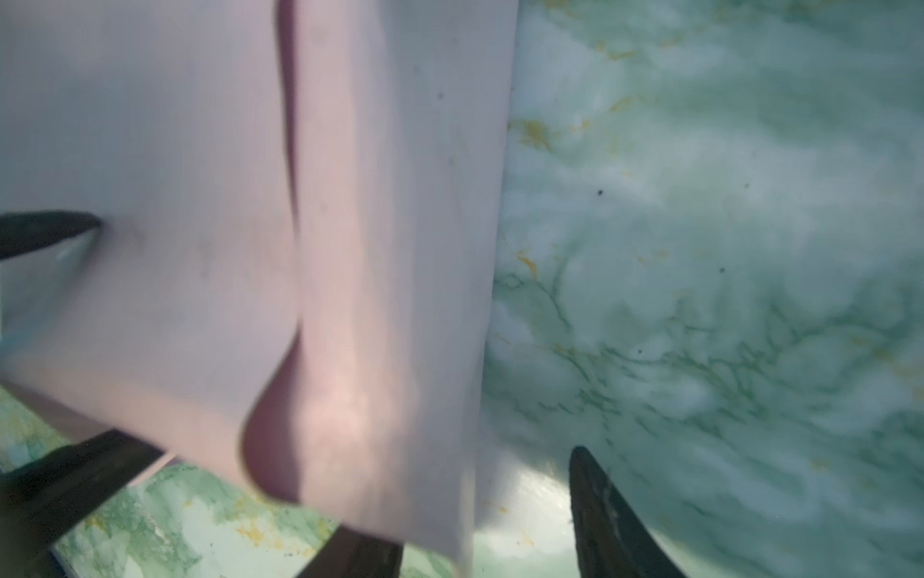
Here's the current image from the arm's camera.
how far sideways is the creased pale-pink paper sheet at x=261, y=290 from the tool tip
left 3 cm
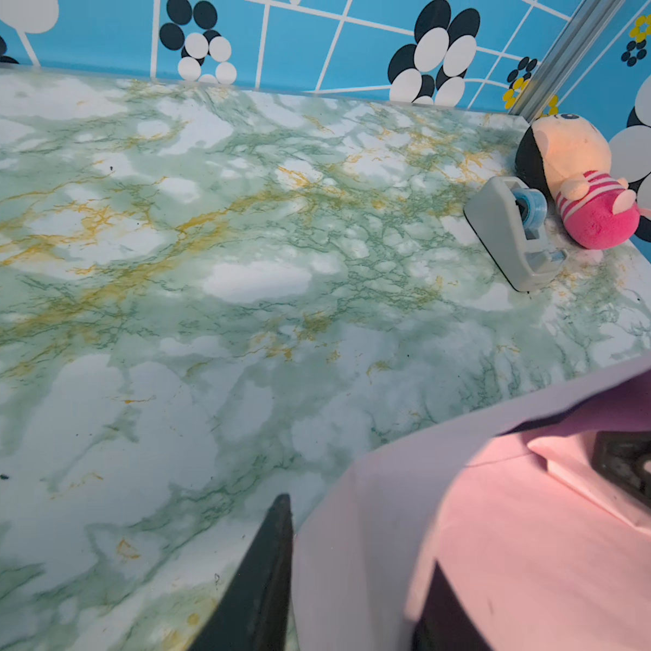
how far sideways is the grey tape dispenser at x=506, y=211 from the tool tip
right 18 cm
